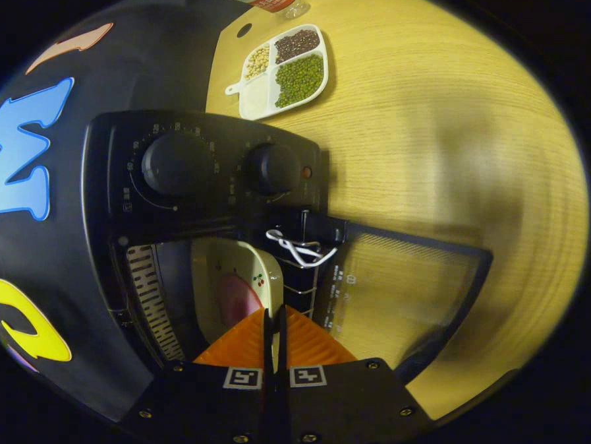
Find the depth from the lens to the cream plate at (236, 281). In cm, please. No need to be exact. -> 16 centimetres
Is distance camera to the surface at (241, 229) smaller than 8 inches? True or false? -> true
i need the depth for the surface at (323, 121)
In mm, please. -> 189 millimetres
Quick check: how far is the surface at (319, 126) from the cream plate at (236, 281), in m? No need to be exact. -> 0.18 metres
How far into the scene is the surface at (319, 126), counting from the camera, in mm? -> 193 millimetres
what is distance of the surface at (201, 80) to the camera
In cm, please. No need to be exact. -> 35 centimetres
